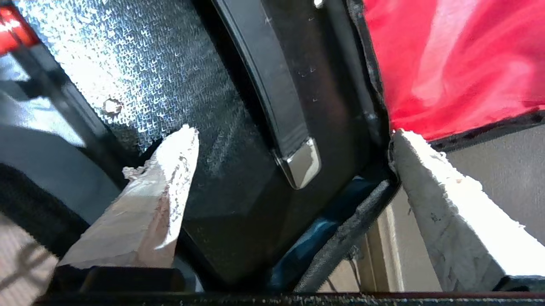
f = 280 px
How do pixel [297, 105] and pixel [206, 47] compare, which is closer to the camera? Format: JSON

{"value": "pixel [206, 47]"}

How far is pixel [231, 202] from where the picture was taken in m? Format: JSON

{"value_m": 0.158}

From where the camera is, is pixel [267, 241] the more distant one compared to pixel [234, 118]? Format: JSON

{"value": true}

